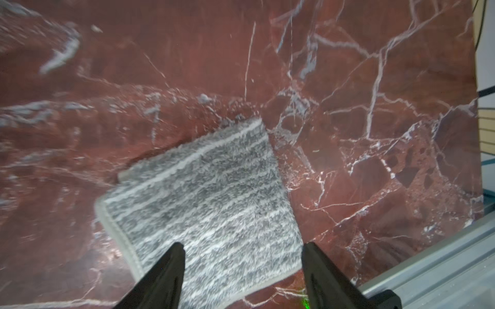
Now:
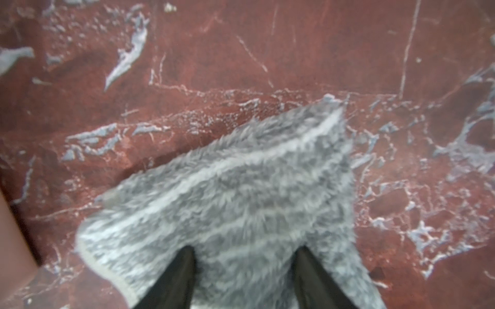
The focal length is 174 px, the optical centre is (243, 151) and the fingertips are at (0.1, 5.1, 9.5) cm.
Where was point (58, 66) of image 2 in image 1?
[1, 55]
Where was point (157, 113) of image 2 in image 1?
[84, 96]
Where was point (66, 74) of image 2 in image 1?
[6, 61]
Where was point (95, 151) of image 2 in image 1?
[27, 120]
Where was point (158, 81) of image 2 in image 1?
[86, 75]
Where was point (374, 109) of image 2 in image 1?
[231, 105]
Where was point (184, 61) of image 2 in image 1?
[106, 64]
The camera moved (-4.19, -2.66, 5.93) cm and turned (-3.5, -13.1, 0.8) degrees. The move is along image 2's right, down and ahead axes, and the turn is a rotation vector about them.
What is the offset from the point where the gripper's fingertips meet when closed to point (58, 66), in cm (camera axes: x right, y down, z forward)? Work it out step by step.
In image 1: (1, 55)
Lens distortion: small
Without the rotation = (1, 55) rotated by (3.5, 13.1, -0.8) degrees = (85, 67)
Parallax in x = 85 - 58 = 27 px
Pixels from centre = 85 - 243 = -158 px
Depth = (focal length * move right - pixels from centre * move ahead) / parallax = (174 * (-4.19) - (-158) * 5.93) / 27 = (-729.06 - (-936.94)) / 27 = 207.88 / 27 = 7.7 cm
Right of the camera ~ -8.2 cm
Down from the camera ~ -3.6 cm
Offset = (right, down, depth) - fingertips = (-8.2, -3.6, 7.7) - (0.1, 5.1, 9.5) = (-8.3, -8.7, -1.8) cm
Would closing now pinch that exact spot? no
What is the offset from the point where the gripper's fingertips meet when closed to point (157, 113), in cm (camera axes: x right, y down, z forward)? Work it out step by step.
In image 1: (84, 96)
Lens distortion: small, but non-square pixels can throw off triangulation
Depth by eye ~ 8.8 cm
Right of the camera = (x - centre x) * depth / focal length = (157 - 243) * 8.8 / 174 = -4.3 cm
Down from the camera = (y - centre y) * depth / focal length = (113 - 151) * 8.8 / 174 = -1.9 cm
Offset = (right, down, depth) - fingertips = (-4.3, -1.9, 8.8) - (0.1, 5.1, 9.5) = (-4.4, -7.0, -0.7) cm
Would closing now pinch that exact spot? no
